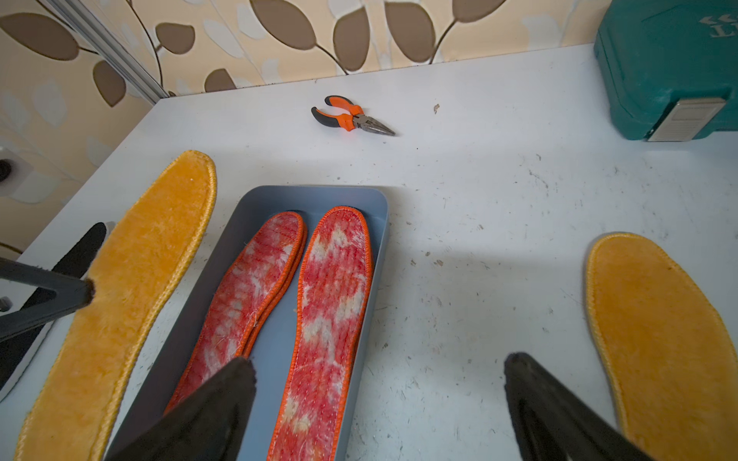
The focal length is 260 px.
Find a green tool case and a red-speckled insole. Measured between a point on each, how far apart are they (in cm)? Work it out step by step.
Green tool case: pixel (665, 43), depth: about 25.7 cm
Red-speckled insole: pixel (334, 285), depth: about 24.8 cm
Offset across the image: about 39.7 cm
Depth offset = 25.7 - 24.8 = 0.9 cm
Straight-line distance = sqrt(offset across the image^2 + depth offset^2) = sqrt(39.7^2 + 0.9^2) = 39.7 cm
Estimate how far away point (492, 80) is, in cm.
37.6
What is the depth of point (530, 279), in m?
0.229
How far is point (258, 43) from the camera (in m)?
0.498
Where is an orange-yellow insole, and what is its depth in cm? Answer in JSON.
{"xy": [667, 352], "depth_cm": 17.8}
